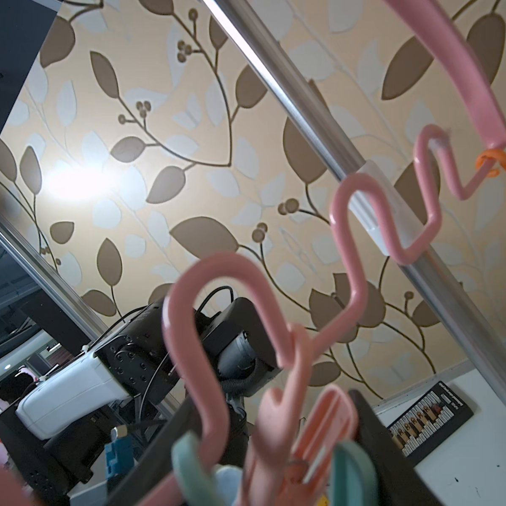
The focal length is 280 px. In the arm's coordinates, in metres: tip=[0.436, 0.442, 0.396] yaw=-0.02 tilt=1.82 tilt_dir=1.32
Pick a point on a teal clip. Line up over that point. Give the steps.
Teal clip: at (192, 464)
Going straight down, the gripper lands at: (295, 437)
Error right in the picture ≈ -0.010 m
Error up in the picture ≈ -0.027 m
Picture right, in the arm's axes = (cos(yaw), sin(yaw)) = (cos(-0.02), sin(-0.02)) = (1.000, -0.020)
Picture up, in the arm's axes = (-sin(yaw), cos(yaw)) = (0.020, 1.000)
Move = error right × picture right + error up × picture up = -0.010 × (1.000, -0.020) + (-0.027) × (0.020, 1.000) = (-0.011, -0.027) m
Goal = tip + move = (0.436, 0.442) + (-0.011, -0.027) = (0.425, 0.415) m
Length of the move = √((-0.011)² + (-0.027)²) = 0.029 m
Lined up before the move (within 0.02 m)? 0.029 ≥ 0.02, so no
